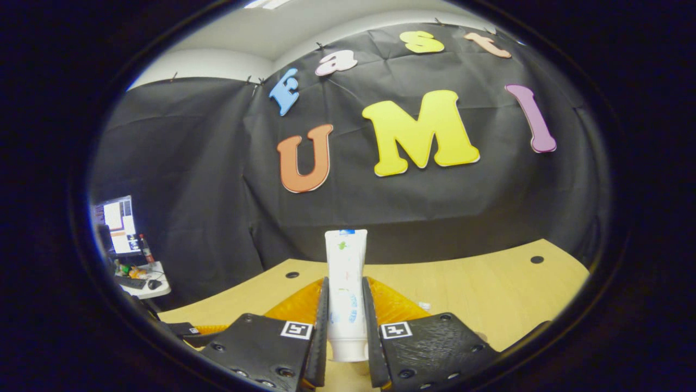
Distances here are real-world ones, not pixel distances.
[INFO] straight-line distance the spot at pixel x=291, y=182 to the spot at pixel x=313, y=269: 44.6 centimeters
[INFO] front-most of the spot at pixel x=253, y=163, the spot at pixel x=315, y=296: the spot at pixel x=315, y=296
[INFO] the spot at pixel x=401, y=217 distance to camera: 54.7 centimeters
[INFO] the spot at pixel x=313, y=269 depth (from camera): 62.4 centimeters
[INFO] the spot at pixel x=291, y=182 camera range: 77.1 centimeters
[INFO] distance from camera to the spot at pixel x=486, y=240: 42.8 centimeters
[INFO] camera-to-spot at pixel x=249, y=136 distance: 92.5 centimeters
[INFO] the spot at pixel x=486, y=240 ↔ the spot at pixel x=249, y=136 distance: 136.4 centimeters
